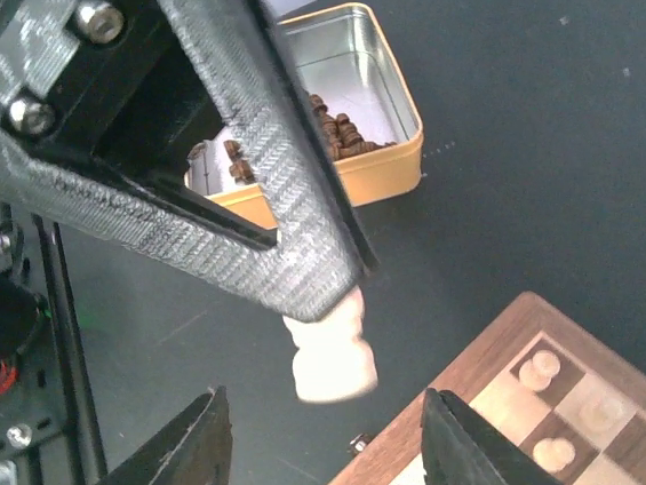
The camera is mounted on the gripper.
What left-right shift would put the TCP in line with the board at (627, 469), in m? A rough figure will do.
0.16 m right, roughly.
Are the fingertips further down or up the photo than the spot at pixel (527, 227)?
In the photo, the fingertips appear further down.
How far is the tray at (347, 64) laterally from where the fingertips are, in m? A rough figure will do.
About 0.02 m right.
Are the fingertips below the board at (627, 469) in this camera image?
No.
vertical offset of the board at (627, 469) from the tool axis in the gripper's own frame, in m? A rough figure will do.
Estimate: 0.13 m down.
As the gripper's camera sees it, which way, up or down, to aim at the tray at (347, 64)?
Go up to aim at the tray at (347, 64).
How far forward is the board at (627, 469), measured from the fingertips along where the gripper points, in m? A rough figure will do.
About 0.09 m.
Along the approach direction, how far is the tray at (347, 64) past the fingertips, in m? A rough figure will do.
That'd be 0.42 m.
